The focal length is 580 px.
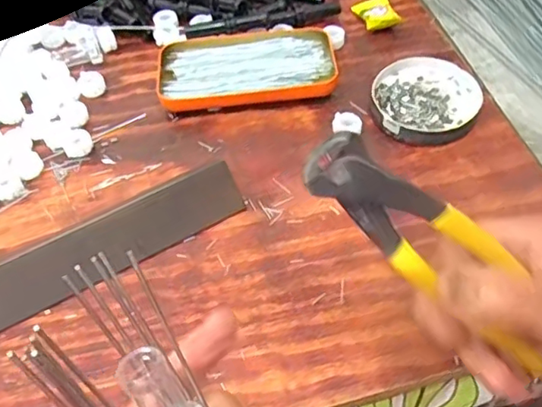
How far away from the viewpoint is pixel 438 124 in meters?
0.44

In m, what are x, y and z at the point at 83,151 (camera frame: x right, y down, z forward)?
(-0.145, -0.040, 0.449)

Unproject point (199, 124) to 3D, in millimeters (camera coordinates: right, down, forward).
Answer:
(-57, -63, 464)

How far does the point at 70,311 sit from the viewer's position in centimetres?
37.3

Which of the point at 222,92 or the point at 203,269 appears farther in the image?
the point at 222,92

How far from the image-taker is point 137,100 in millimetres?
485

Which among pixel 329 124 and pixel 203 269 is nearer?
pixel 203 269

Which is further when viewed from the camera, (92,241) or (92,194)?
(92,194)

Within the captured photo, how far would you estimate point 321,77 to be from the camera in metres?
0.47

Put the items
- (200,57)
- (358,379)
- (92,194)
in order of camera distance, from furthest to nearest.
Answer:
(200,57) > (92,194) > (358,379)

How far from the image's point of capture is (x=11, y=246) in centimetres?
40.8

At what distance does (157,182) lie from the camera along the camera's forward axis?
1.415 ft

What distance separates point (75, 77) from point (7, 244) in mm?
164

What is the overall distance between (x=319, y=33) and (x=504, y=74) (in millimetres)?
158

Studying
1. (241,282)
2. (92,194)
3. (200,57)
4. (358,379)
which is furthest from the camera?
(200,57)

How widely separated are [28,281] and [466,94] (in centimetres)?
34.6

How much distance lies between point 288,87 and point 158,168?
125 mm

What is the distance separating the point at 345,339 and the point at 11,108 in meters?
0.33

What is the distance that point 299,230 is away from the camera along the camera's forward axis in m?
0.40

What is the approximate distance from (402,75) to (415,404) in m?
0.26

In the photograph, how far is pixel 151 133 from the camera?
0.46 m

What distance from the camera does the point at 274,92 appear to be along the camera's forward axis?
1.552ft

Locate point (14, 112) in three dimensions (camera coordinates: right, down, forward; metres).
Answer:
(-0.209, -0.075, 0.473)
